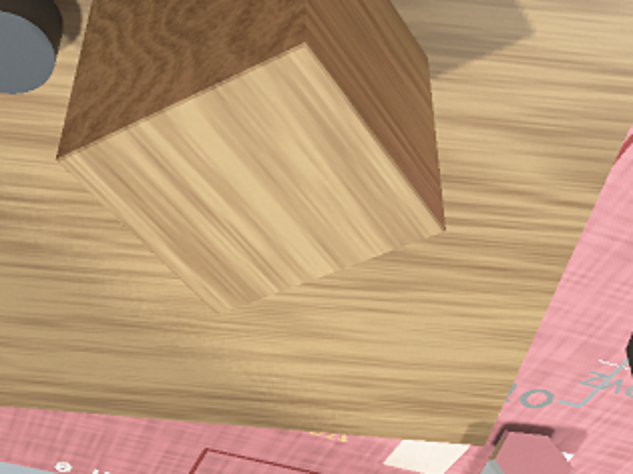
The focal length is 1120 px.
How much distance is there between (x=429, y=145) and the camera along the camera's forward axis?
0.228 meters

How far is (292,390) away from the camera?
35.1 centimetres

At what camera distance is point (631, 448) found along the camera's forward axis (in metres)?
0.377

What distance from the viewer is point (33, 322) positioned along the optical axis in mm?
326

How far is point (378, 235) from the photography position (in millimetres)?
218

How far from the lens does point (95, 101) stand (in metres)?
0.209
